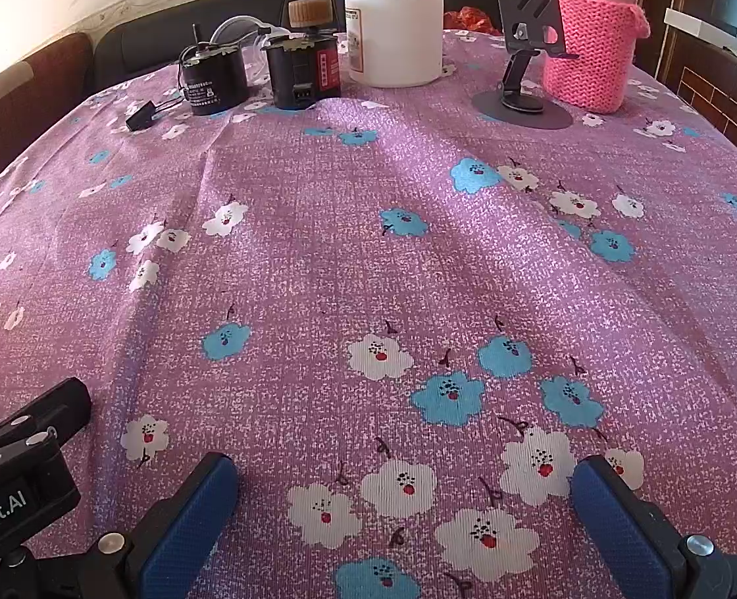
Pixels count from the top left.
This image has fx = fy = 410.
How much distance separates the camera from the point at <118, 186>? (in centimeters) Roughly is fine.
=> 25
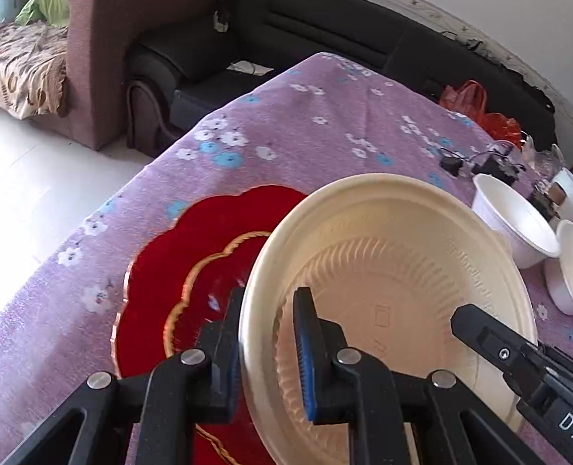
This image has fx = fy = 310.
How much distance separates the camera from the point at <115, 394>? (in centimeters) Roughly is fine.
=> 6
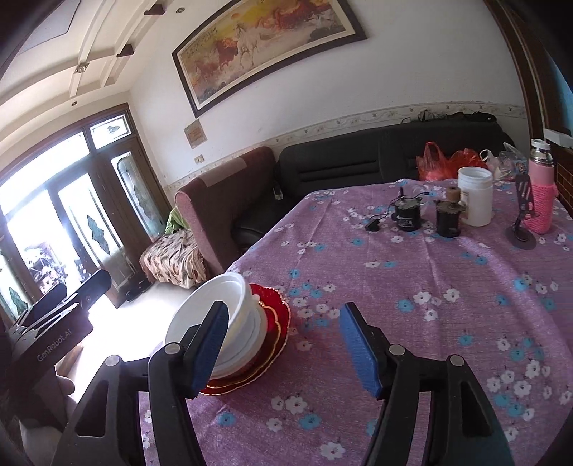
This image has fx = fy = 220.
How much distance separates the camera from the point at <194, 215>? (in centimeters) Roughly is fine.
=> 133
